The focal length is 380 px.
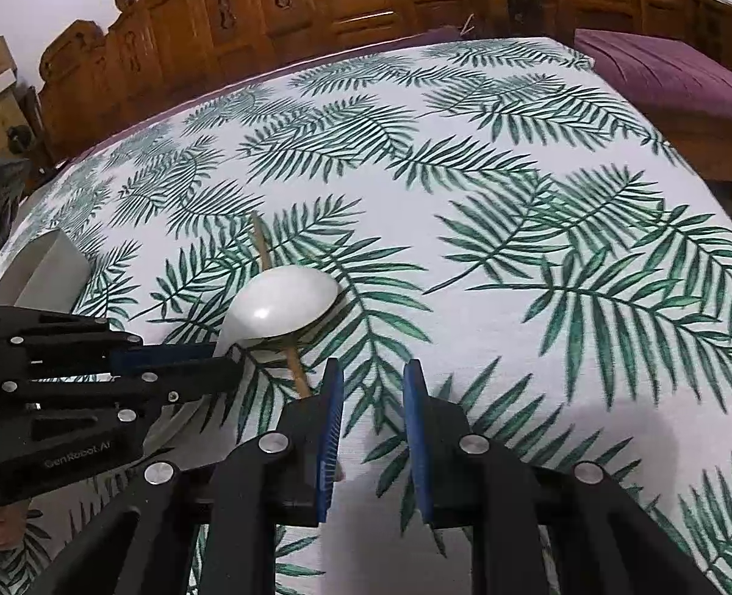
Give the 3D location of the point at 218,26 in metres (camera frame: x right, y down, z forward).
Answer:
(-0.535, -0.957, 1.008)

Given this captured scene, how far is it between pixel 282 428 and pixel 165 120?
74.6 centimetres

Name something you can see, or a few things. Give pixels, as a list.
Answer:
- container [46, 271]

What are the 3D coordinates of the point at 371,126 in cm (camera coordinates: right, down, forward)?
(0.5, -16.1, 32.8)

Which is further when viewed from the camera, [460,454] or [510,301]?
[510,301]

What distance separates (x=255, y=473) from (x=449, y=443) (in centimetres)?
4.5

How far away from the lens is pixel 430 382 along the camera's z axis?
0.518 feet

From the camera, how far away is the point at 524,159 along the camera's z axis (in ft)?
0.789

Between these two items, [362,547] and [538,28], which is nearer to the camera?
[362,547]

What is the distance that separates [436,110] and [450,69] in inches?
4.96

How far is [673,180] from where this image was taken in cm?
19.2

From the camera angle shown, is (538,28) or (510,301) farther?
(538,28)

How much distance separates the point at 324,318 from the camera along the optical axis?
195 mm

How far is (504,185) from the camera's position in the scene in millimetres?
227

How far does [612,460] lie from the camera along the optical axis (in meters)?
0.113

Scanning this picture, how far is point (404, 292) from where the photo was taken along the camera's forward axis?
0.632ft

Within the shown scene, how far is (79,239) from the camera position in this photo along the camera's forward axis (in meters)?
0.370

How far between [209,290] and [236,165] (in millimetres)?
177
